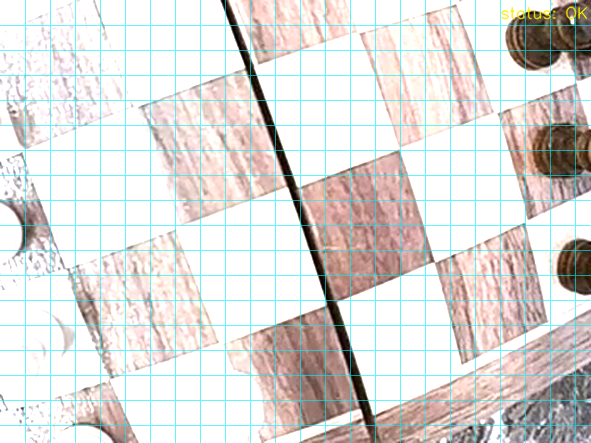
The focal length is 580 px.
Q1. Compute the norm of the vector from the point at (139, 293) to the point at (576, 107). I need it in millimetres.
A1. 130 millimeters

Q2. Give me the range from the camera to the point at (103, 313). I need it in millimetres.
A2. 136 millimeters

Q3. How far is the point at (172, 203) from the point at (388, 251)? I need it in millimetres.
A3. 55 millimeters

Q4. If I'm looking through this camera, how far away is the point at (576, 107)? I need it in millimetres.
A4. 152 millimeters

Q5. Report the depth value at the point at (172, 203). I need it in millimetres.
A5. 135 millimeters

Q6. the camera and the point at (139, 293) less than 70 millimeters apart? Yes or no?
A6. no

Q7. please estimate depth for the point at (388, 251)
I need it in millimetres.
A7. 146 millimeters

